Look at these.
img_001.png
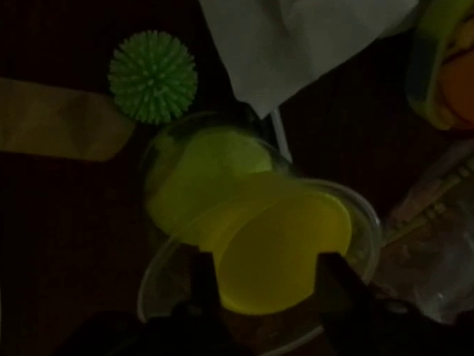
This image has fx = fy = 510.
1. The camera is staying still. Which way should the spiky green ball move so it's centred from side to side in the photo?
Right
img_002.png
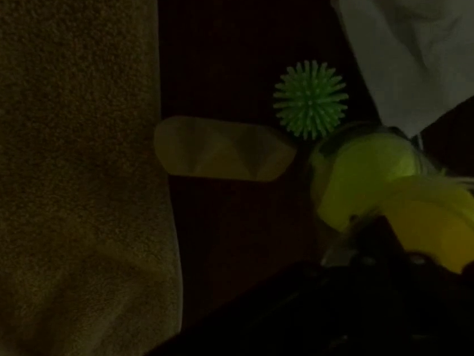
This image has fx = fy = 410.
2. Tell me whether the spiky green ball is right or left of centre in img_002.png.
Right
